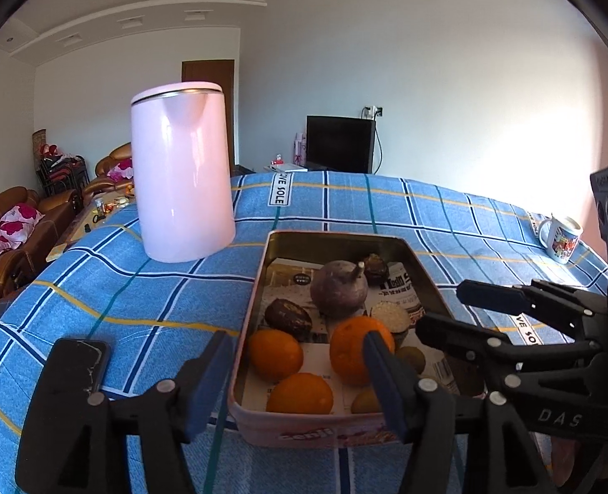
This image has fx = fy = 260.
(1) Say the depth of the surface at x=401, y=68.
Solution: 4.3 feet.
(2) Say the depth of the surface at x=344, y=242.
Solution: 0.9 feet.
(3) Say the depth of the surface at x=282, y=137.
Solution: 9.3 feet.
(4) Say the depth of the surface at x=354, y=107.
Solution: 5.9 feet.
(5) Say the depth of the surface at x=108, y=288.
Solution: 0.7 feet.
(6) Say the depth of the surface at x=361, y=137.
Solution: 5.2 feet.
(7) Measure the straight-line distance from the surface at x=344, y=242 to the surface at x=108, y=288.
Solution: 0.9 feet.
